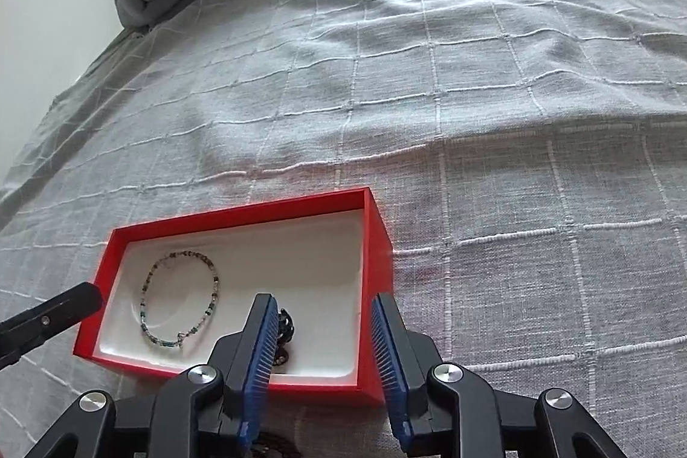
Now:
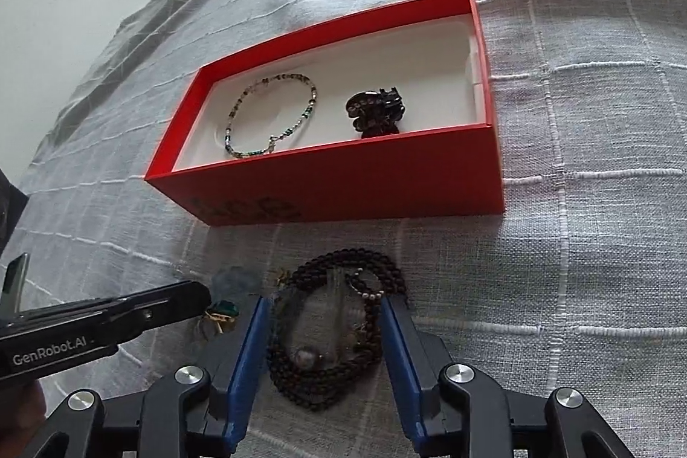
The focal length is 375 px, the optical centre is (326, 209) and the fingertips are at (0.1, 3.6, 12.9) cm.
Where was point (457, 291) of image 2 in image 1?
out of view
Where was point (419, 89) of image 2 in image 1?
[311, 300]
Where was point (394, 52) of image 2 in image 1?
[291, 245]
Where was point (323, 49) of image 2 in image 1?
[226, 231]
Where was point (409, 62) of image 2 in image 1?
[304, 262]
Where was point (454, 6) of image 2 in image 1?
[351, 203]
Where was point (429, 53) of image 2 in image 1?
[324, 254]
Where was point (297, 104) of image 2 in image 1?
[203, 290]
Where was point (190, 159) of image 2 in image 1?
[111, 329]
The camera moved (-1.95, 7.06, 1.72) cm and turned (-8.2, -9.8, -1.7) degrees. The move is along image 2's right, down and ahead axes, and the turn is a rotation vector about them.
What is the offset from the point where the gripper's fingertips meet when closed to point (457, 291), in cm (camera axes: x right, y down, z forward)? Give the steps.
Match in image 1: out of view, so can't triangulate
Depth by eye ≈ 14.1 cm
Right of the camera ≈ 5.3 cm
Down from the camera ≈ 3.3 cm
From the fingertips = (right, down, depth) - fingertips = (5.3, 3.3, 14.1) - (0.1, 3.6, 12.9) = (5.2, -0.3, 1.2) cm
Would closing now pinch that exact spot? no
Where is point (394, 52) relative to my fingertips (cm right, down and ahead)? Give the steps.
Match in image 1: (291, 245)
Lens distortion: too large to triangulate
Depth by eye ≈ 16.8 cm
Right of the camera ≈ 3.3 cm
Down from the camera ≈ -7.7 cm
From the fingertips = (right, down, depth) - fingertips = (3.3, -7.7, 16.8) - (0.1, 3.6, 12.9) = (3.2, -11.3, 3.9) cm
Would closing now pinch that exact spot? no
